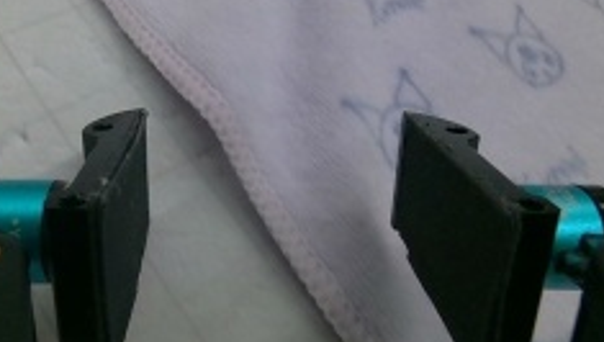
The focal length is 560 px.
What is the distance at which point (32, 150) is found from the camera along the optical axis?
10.4 cm

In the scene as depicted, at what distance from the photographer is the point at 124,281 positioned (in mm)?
76

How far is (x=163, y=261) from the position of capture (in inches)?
4.10

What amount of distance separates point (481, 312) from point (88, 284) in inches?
1.98

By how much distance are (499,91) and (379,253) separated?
65 mm

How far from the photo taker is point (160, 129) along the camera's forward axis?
0.384 ft

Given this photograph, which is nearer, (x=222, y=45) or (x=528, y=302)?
(x=528, y=302)

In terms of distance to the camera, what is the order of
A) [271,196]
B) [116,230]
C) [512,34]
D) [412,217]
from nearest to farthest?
[116,230] < [412,217] < [271,196] < [512,34]

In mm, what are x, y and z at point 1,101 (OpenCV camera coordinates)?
(-62, -14, 107)

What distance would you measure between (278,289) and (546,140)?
3.41 inches

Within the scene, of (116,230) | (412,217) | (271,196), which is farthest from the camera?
(271,196)

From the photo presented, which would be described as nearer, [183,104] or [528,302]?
[528,302]

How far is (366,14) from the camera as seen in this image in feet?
0.487

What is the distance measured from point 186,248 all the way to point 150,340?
18 millimetres

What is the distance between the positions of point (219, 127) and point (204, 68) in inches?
0.67

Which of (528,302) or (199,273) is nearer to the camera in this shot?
(528,302)

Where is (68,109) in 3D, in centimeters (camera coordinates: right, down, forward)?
(-4.9, -1.3, 11.1)

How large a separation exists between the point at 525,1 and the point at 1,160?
0.523ft

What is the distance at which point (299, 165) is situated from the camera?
12.4 cm

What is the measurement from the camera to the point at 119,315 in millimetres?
74

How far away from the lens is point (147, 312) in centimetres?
9.9

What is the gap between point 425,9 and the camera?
0.163 metres

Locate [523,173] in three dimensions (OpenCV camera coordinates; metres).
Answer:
(0.048, 0.000, 0.133)
